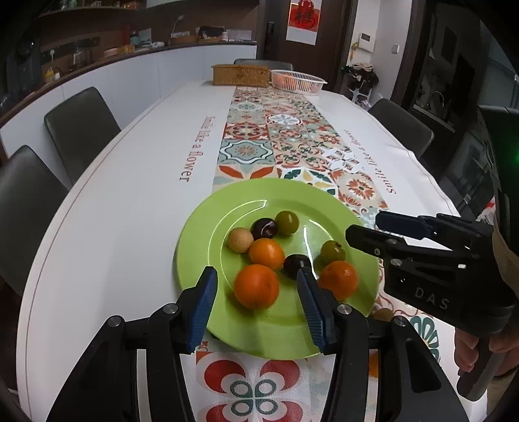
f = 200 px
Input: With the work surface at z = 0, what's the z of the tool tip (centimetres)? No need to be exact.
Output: 7 centimeters
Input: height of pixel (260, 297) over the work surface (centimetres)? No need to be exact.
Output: 4 centimeters
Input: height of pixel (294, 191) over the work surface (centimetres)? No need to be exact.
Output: 2 centimeters
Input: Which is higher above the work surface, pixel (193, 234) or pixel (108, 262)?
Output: pixel (193, 234)
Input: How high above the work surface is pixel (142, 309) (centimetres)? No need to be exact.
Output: 0 centimeters
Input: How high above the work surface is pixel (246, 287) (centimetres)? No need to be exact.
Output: 4 centimeters
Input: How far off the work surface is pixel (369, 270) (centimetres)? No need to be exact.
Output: 2 centimeters
